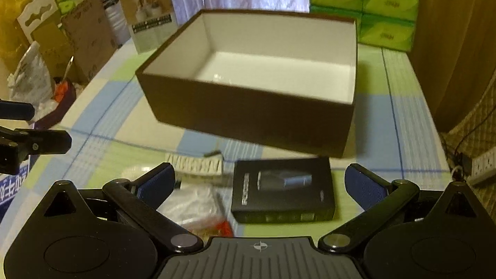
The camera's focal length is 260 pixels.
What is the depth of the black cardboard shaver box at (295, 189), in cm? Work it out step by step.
Real size ≈ 12.4 cm
Edges: (232, 193), (333, 188)
Size in pixels = √((333 - 232)² + (193 - 188)²) = 101 px
Depth = focal length × real size / size in pixels = 260 × 12.4 / 101 = 31.9 cm
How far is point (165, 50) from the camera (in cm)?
45.6
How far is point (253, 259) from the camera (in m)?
0.051
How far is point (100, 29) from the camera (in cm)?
122.2
